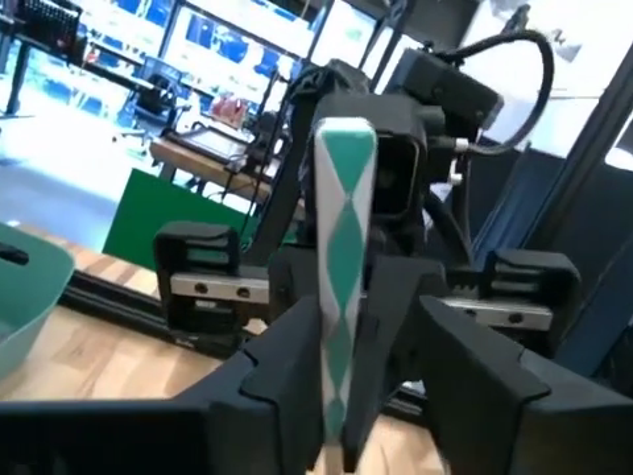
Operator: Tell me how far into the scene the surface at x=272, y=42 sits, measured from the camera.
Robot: Approx. 436.6 cm.
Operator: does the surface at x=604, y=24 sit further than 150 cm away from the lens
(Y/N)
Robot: Y.
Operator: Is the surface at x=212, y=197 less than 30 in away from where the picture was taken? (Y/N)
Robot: N.
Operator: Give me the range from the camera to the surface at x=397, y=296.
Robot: Approx. 16.1 cm.
